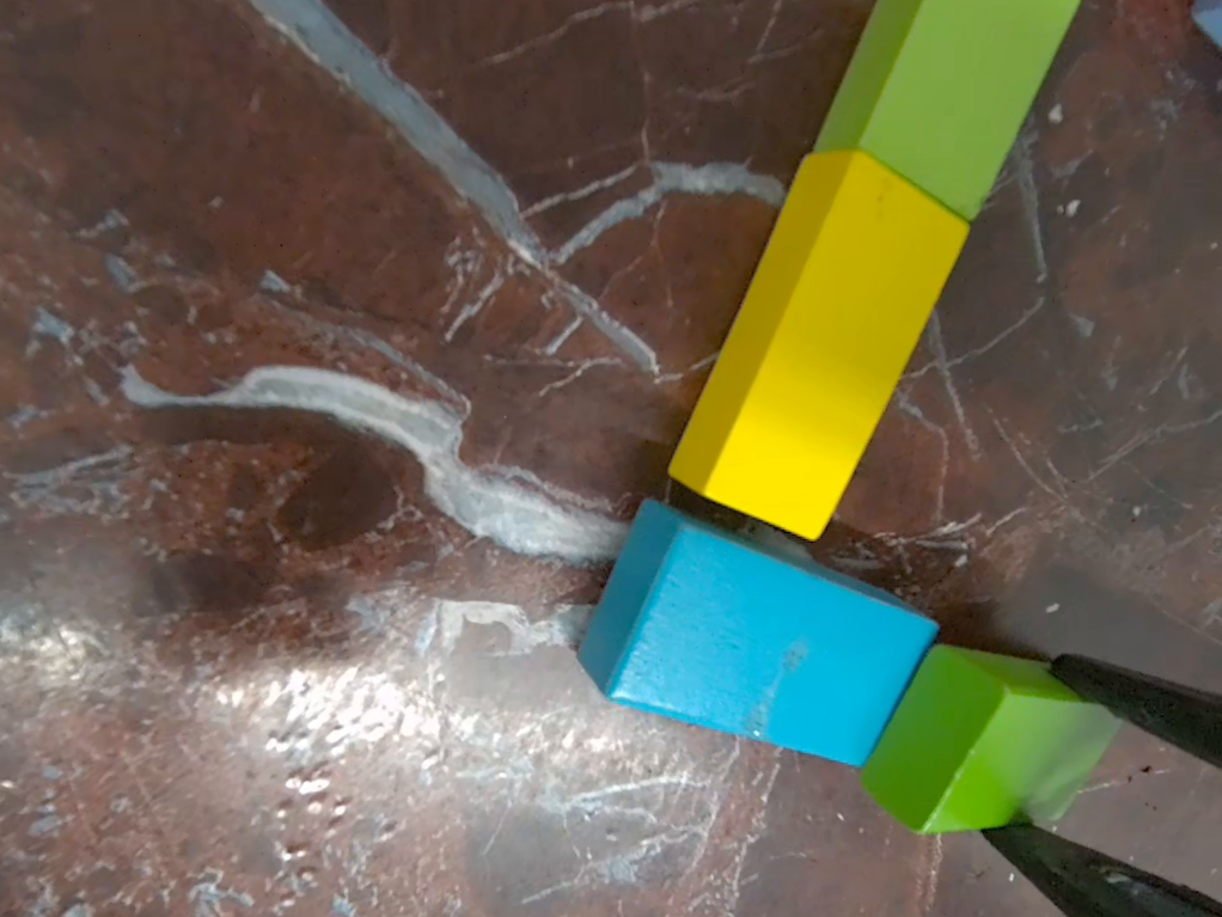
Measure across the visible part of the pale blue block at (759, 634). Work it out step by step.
Real size ~ 3.1 cm
Edge pixels: (725, 731), (790, 551)
Apparent size = sqrt((790 - 725)**2 + (731 - 551)**2) = 191 px
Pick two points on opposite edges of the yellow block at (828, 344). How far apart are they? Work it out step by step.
Real size ~ 2.7 cm
Edge pixels: (742, 305), (899, 376)
Apparent size = sqrt((899 - 742)**2 + (376 - 305)**2) = 172 px
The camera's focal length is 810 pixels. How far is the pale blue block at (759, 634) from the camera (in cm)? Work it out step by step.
Depth = focal length * real size / apparent size = 810 * 3.1 / 191 = 13.1 cm
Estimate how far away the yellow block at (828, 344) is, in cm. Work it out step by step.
Depth = focal length * real size / apparent size = 810 * 2.7 / 172 = 12.7 cm
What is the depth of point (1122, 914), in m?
0.141
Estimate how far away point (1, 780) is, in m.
0.120
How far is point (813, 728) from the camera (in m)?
0.145
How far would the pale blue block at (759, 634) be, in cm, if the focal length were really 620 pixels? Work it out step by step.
Depth = focal length * real size / apparent size = 620 * 3.1 / 191 = 10.1 cm
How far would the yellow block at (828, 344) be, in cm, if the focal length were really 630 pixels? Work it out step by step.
Depth = focal length * real size / apparent size = 630 * 2.7 / 172 = 9.9 cm
